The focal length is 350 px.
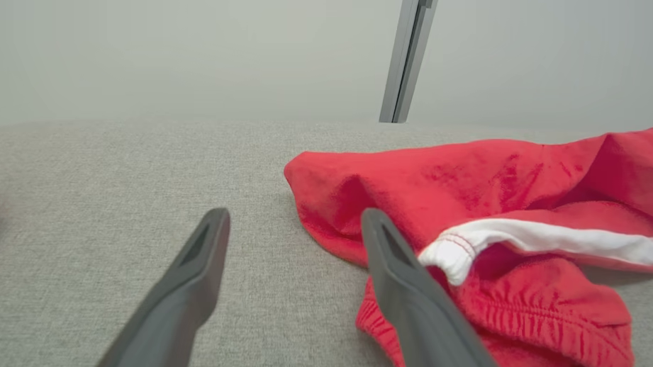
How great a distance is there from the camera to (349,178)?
0.205 meters

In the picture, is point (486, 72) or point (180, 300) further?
point (486, 72)

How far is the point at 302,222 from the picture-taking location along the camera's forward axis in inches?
9.49

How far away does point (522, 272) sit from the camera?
0.170m

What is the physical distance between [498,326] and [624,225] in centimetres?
15.9

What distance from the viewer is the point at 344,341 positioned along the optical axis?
181 millimetres

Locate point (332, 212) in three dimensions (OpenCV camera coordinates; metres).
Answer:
(0.004, 0.018, 0.220)

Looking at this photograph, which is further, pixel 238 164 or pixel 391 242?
pixel 238 164

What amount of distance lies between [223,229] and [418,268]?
0.051 m

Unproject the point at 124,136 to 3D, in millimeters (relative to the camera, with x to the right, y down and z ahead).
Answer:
(-219, -51, 363)

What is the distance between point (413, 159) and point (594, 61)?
0.770m

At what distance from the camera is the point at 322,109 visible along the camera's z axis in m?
0.735

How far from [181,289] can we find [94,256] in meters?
0.182

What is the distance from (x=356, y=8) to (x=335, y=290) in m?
0.580

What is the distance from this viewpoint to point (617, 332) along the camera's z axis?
0.487ft

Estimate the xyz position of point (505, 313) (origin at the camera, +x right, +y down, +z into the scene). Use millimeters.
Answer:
(80, 58, 155)

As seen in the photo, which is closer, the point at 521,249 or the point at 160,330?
the point at 160,330

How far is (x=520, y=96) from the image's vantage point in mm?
773

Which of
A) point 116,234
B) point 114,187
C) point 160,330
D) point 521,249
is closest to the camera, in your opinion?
point 160,330

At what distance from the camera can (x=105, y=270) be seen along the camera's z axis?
20.1 cm

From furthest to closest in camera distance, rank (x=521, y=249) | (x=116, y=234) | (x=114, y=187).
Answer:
(x=114, y=187), (x=116, y=234), (x=521, y=249)

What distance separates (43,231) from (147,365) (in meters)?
0.233

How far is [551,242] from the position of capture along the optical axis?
0.168 m
